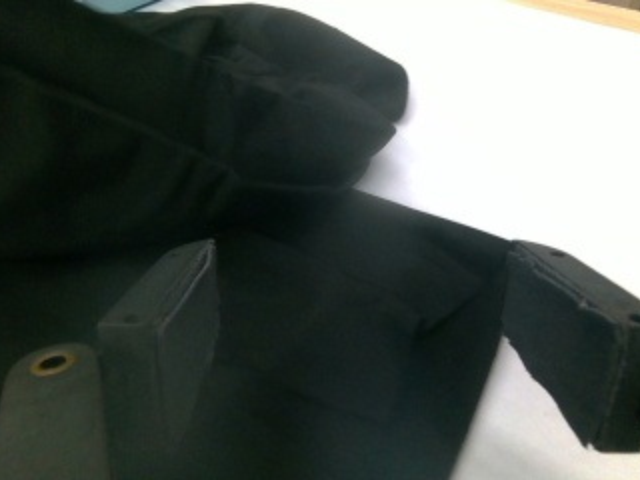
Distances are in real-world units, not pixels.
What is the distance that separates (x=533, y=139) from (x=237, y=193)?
15.2 centimetres

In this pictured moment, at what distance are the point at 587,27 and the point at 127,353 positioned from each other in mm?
356

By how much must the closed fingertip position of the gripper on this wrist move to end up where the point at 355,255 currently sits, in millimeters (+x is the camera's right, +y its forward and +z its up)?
(5, 61, 0)

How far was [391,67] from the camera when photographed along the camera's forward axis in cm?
23.8

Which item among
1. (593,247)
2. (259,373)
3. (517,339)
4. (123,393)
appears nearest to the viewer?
(123,393)

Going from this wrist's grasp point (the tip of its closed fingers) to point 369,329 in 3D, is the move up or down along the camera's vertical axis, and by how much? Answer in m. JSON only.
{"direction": "down", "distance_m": 0.024}

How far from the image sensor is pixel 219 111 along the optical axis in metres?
0.160

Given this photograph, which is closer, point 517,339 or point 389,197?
point 517,339

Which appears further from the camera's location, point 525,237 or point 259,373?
point 525,237

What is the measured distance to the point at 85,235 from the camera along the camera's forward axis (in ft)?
0.523

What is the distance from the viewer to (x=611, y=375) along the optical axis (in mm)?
67

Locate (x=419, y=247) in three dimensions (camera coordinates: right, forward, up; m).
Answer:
(0.039, 0.173, -0.003)

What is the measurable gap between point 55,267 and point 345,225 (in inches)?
4.75

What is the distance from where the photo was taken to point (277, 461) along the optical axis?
4.39 inches

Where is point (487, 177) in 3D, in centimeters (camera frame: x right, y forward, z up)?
(7.8, 20.2, 2.9)

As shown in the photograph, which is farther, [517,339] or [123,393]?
[517,339]

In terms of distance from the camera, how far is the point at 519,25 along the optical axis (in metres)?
0.304

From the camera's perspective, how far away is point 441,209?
7.47 inches

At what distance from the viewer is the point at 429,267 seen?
167 millimetres

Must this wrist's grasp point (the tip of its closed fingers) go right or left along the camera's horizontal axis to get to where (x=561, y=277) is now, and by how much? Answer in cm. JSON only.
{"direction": "right", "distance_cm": 3.5}

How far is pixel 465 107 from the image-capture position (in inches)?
9.43

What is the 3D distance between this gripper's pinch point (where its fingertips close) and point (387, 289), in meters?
0.054

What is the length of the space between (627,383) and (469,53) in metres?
0.261

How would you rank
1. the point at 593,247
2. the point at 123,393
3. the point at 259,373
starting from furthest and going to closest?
1. the point at 593,247
2. the point at 259,373
3. the point at 123,393

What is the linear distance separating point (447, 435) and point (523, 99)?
7.78 inches

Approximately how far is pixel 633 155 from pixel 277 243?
0.177 metres

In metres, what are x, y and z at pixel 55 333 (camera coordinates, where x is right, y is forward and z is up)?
(-0.100, 0.163, -0.035)
